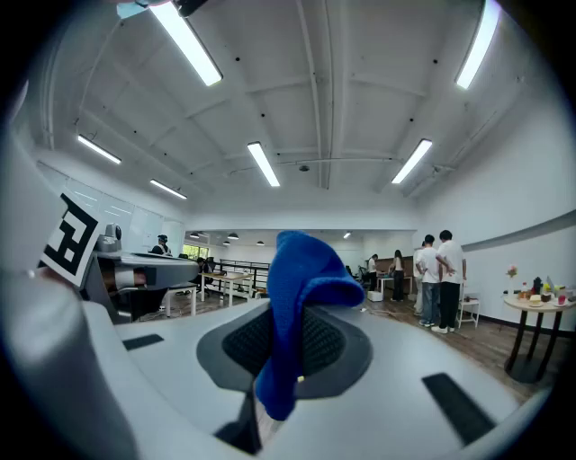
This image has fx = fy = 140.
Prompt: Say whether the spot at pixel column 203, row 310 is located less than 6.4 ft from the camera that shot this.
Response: no

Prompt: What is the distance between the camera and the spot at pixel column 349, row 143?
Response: around 7.8 ft

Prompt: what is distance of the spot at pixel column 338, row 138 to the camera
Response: around 7.0 ft

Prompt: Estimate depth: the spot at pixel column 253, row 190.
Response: around 14.4 ft

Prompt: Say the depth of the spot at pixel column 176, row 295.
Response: around 9.5 ft

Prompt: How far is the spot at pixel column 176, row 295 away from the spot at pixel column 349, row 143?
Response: around 18.5 ft

